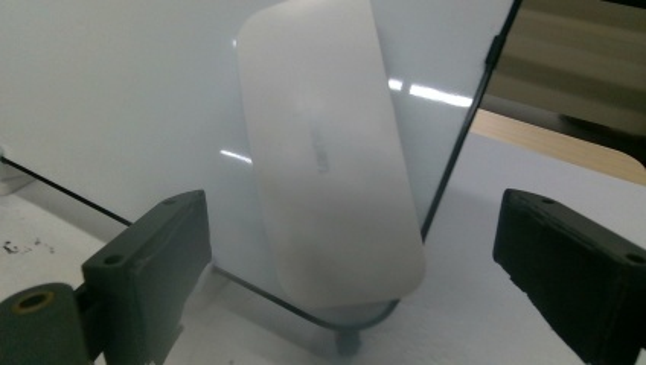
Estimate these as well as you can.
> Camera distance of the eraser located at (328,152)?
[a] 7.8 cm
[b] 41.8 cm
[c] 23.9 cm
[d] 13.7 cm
[d]
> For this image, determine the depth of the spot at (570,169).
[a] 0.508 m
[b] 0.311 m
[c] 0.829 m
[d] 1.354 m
[b]
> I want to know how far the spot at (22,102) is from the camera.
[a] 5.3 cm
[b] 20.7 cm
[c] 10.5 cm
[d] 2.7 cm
[b]
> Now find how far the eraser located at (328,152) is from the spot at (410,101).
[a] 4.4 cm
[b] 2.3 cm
[a]
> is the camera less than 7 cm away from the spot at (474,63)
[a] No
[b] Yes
[a]
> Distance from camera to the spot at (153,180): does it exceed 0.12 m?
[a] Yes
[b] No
[a]
